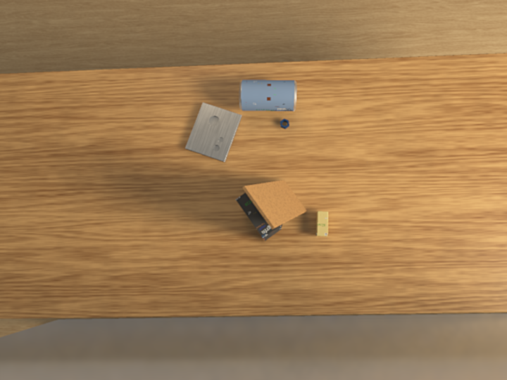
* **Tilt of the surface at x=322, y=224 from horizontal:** 0°
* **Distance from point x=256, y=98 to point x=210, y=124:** 4.9 inches
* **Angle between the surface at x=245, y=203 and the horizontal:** 0°
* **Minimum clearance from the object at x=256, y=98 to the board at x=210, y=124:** 0.4 inches
